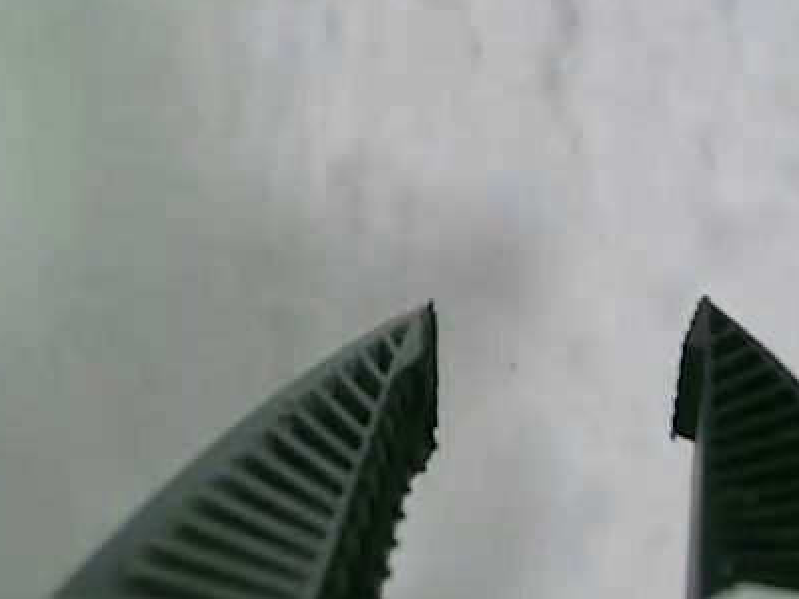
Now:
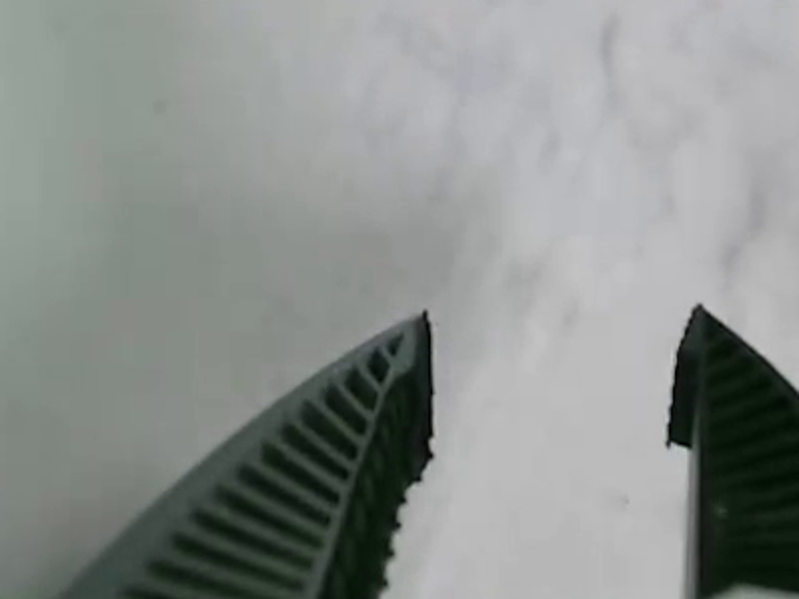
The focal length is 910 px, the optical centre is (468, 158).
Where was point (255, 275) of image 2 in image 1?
[82, 266]
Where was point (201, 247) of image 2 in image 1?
[19, 256]
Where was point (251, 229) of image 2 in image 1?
[62, 221]
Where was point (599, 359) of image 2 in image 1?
[452, 231]
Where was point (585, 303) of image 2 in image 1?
[421, 178]
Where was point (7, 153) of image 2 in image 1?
out of view
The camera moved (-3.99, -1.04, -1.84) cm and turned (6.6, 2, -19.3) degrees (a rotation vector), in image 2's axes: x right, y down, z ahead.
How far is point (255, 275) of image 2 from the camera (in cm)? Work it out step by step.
Match in image 1: (82, 266)
Lens distortion: small
Without the rotation = (82, 266) rotated by (-6.6, -2, 19.3) degrees = (7, 231)
Shift in x = 7 - 255 = -248 px
Pixels from centre = 7 - 468 = -461 px
Depth = (focal length * move right - pixels from centre * move ahead) / shift = (910 * (-3.99) - (-461) * (-1.84)) / (-248) = (-3630.9 - 848.24) / (-248) = -4479.14 / (-248) = 18.1 cm
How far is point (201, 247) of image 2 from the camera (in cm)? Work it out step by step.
Match in image 1: (19, 256)
Lens distortion: small
Without the rotation = (19, 256) rotated by (-6.6, -2, 19.3) degrees = (-50, 199)
Shift in x = -50 - 201 = -251 px
Pixels from centre = -50 - 468 = -518 px
Depth = (focal length * move right - pixels from centre * move ahead) / shift = (910 * (-3.99) - (-518) * (-1.84)) / (-251) = (-3630.9 - 953.12) / (-251) = -4584.02 / (-251) = 18.3 cm
